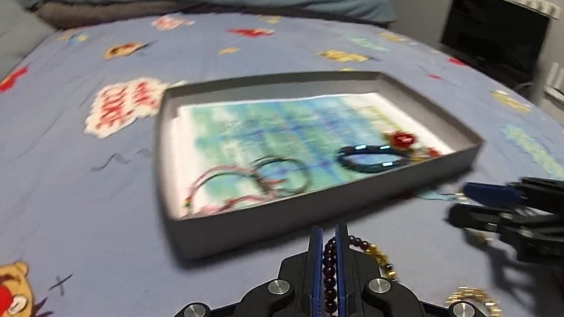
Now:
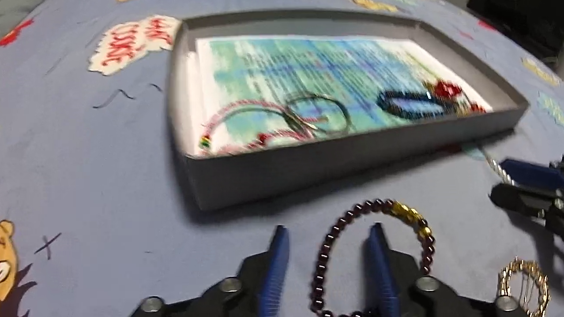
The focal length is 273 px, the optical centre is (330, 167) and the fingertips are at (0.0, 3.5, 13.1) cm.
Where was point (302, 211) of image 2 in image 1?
[268, 257]
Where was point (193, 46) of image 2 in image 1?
[176, 113]
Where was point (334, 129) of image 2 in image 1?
[295, 188]
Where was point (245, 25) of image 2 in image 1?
[220, 92]
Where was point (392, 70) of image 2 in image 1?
[352, 126]
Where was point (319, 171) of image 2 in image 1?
[279, 225]
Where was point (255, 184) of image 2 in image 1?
[228, 237]
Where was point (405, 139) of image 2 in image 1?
[360, 190]
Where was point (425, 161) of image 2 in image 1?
[378, 208]
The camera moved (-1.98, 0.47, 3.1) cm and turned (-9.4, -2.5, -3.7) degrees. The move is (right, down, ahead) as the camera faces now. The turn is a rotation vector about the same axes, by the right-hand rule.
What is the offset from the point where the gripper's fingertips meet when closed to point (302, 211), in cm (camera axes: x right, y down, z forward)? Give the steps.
Same point in image 1: (268, 257)
Lens distortion: too large to triangulate
Estimated depth ≈ 12.9 cm
Right of the camera = (x − centre x) × depth / focal length = (302 − 330) × 12.9 / 273 = -1.3 cm
Down from the camera = (y − centre y) × depth / focal length = (211 − 167) × 12.9 / 273 = 2.1 cm
From the fingertips = (right, down, depth) − fingertips = (-1.3, 2.1, 12.9) − (0.0, 3.5, 13.1) = (-1.3, -1.4, -0.2) cm
Is that point where the fingertips would close? maybe
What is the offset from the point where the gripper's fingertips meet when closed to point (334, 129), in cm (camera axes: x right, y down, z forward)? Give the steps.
Same point in image 1: (295, 188)
Lens distortion: small
Corrected for the turn = (295, 188) rotated by (9.4, 2.5, 3.7) degrees = (307, 141)
Disparity in x = 307 − 334 = -27 px
Pixels from centre = 307 − 330 = -23 px
Depth = (focal length × move right − pixels from centre × move ahead) / disparity = (273 × (-1.98) − (-23) × 3.1) / (-27) = (-540.54 − (-71.3)) / (-27) = -469.24 / (-27) = 17.4 cm
Right of the camera = (x − centre x) × depth / focal length = (334 − 330) × 17.4 / 273 = 0.3 cm
Down from the camera = (y − centre y) × depth / focal length = (129 − 167) × 17.4 / 273 = -2.4 cm
From the fingertips = (right, down, depth) − fingertips = (0.3, -2.4, 17.4) − (0.0, 3.5, 13.1) = (0.3, -5.9, 4.3) cm
Is that point where the fingertips would close? no
